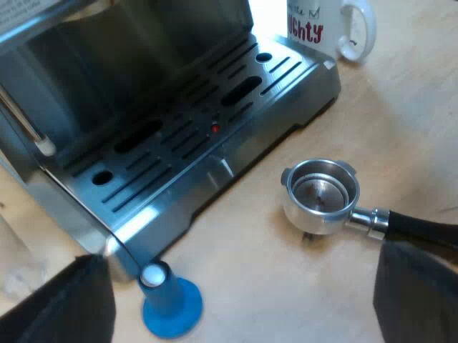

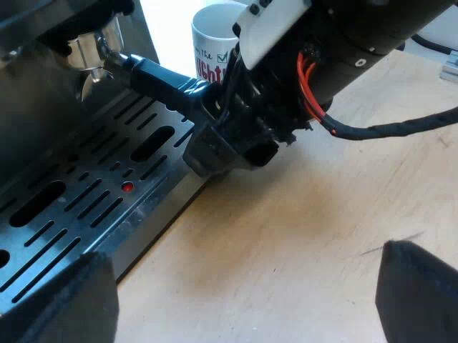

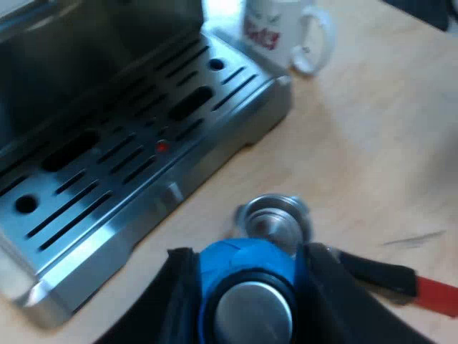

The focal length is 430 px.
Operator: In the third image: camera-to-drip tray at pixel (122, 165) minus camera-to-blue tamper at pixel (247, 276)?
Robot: Measured from the camera, the drip tray at pixel (122, 165) sits behind the blue tamper at pixel (247, 276) by 26.9 cm.
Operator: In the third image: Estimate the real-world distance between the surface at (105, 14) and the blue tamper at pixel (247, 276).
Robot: The direct distance between the surface at (105, 14) and the blue tamper at pixel (247, 276) works out to 33.5 cm.
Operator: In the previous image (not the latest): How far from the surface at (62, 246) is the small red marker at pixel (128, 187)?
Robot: The small red marker at pixel (128, 187) and the surface at (62, 246) sit about 7.5 cm from each other.
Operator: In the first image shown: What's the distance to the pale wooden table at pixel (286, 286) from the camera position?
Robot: The z-distance from the camera to the pale wooden table at pixel (286, 286) is 37.1 cm.
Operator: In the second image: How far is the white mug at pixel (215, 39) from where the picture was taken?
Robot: The image puts the white mug at pixel (215, 39) at a depth of 47.1 cm.
